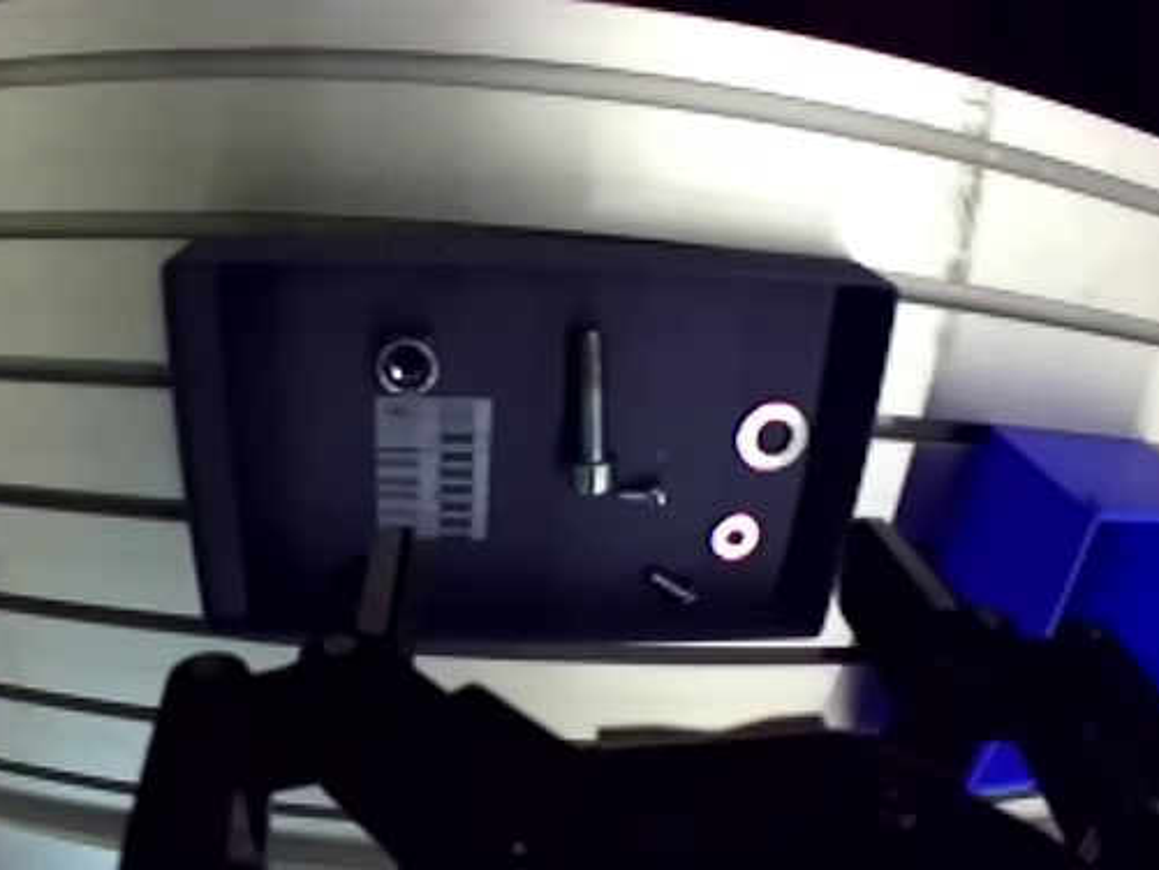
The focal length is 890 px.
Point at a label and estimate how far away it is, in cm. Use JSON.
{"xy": [433, 463], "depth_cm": 28.3}
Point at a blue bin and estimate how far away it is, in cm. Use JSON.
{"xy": [1097, 568], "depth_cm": 30.5}
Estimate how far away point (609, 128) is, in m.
0.24
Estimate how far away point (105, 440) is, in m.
0.29
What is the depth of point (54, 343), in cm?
27.0
